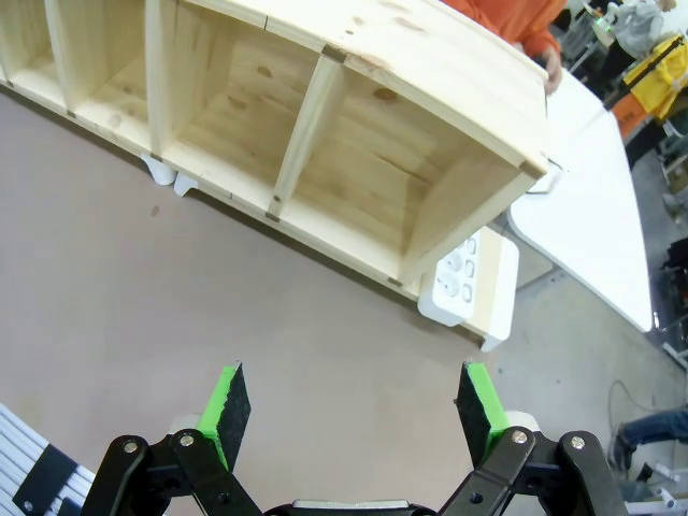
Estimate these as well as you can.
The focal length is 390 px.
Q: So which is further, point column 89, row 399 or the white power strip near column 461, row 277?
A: The white power strip near column 461, row 277
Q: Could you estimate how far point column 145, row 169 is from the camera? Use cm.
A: 53.6 cm
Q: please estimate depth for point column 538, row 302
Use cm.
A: 196.6 cm
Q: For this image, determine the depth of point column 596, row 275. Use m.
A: 0.845 m
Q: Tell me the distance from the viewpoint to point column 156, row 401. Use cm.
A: 42.0 cm
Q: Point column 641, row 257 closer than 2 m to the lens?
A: Yep
